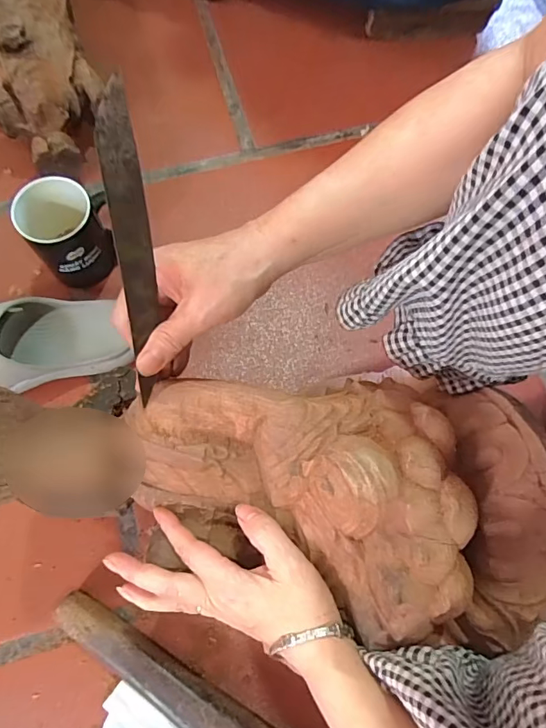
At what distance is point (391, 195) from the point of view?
31.3 centimetres

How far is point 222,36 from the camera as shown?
0.743 metres

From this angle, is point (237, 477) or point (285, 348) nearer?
point (237, 477)

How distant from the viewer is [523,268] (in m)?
0.220

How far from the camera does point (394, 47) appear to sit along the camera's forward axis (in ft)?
2.432

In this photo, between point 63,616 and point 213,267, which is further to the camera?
point 63,616

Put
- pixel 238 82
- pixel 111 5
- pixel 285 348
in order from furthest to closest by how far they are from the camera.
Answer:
pixel 238 82
pixel 111 5
pixel 285 348

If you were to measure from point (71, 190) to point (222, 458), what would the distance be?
36.2 cm

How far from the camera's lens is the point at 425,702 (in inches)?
8.50

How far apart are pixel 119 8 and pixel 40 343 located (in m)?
0.518

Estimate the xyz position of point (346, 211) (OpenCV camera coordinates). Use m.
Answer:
(0.047, -0.096, 0.308)

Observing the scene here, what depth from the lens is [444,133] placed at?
300 mm

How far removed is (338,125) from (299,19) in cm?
17.7

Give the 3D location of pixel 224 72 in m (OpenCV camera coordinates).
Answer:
(-0.068, -0.398, 0.671)

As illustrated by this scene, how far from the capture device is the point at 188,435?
0.327 m

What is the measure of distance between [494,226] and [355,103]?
70.3 centimetres

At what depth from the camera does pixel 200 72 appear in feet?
2.246

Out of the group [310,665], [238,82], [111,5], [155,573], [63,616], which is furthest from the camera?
[238,82]

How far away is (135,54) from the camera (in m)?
0.679

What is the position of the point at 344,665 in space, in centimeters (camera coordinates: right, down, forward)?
(4.4, 18.8, 27.3)

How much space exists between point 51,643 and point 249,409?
339 millimetres

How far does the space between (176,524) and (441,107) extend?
33.1 cm
